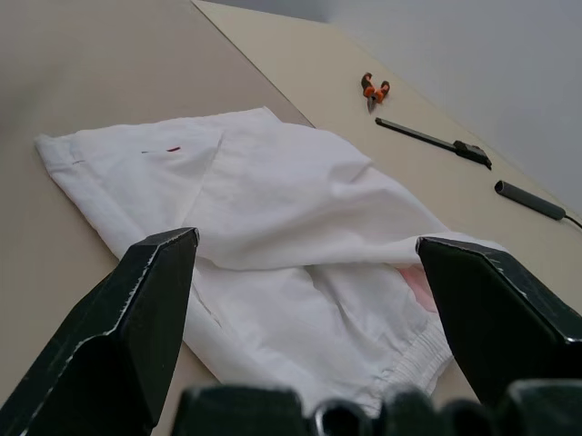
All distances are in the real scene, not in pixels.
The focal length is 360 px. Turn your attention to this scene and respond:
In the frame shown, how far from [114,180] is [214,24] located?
0.466 metres

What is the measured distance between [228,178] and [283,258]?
0.084 m

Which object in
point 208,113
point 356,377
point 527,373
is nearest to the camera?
point 527,373

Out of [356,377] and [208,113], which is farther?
[208,113]

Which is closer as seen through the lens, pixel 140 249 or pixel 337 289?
pixel 140 249

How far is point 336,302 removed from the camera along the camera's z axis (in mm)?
279

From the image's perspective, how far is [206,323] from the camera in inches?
9.35

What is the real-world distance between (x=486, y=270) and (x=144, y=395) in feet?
0.226

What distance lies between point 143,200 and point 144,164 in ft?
0.120

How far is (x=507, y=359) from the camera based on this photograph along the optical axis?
0.066 m

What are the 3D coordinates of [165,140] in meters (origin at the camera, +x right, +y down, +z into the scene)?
(-0.111, -0.071, 0.328)

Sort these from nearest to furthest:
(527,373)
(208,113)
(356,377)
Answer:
(527,373) → (356,377) → (208,113)

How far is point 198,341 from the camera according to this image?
22.8cm

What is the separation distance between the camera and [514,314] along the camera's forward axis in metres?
0.064

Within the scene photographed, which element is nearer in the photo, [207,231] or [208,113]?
[207,231]

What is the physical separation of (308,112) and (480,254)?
1.548 ft

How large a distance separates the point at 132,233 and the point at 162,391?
21.1 centimetres

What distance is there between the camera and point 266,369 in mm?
228

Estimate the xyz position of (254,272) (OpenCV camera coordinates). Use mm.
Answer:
(-25, 42, 274)

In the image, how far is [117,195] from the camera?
28.4cm

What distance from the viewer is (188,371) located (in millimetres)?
217

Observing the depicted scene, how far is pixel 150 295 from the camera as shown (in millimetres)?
66

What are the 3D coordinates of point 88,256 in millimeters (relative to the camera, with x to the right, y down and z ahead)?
(-137, 27, 246)
